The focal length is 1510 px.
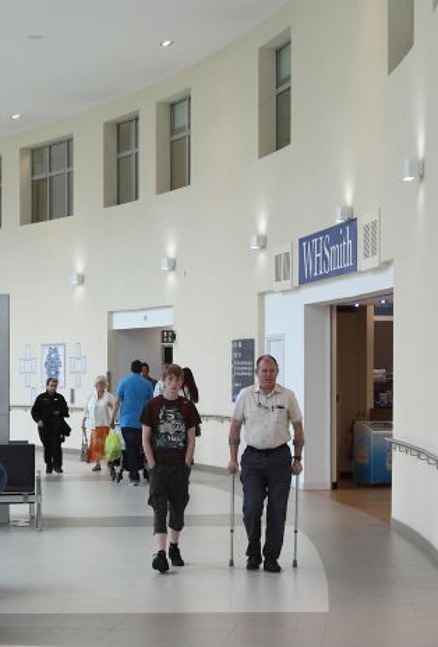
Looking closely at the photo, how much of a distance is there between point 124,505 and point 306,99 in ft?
15.9

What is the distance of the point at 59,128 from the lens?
2592cm

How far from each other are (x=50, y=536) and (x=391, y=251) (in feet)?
12.4

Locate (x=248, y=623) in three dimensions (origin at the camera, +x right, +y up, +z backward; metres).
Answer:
(0.16, -1.56, -7.97)

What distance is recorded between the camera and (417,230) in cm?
1175

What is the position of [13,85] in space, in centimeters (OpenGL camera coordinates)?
(-309, 357, -2255)

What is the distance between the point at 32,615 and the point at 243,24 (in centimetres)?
1163

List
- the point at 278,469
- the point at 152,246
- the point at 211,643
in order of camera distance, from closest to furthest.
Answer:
the point at 211,643
the point at 278,469
the point at 152,246

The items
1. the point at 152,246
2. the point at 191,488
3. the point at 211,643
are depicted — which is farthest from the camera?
the point at 152,246

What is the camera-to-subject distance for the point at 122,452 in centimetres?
1905

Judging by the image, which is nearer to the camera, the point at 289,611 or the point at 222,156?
the point at 289,611

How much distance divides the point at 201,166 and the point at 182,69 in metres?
1.65

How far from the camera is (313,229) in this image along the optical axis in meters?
16.4

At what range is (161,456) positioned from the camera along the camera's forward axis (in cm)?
1007

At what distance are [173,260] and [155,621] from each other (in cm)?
1393

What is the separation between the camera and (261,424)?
32.8 feet

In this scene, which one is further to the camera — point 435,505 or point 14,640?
point 435,505

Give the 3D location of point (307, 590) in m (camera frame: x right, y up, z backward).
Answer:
(0.53, -1.60, -9.18)

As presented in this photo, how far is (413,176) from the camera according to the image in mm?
11529

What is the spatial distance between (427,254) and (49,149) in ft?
53.8

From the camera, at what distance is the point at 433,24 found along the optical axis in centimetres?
1081

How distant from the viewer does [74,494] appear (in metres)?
17.2

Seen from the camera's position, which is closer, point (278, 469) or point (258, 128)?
point (278, 469)
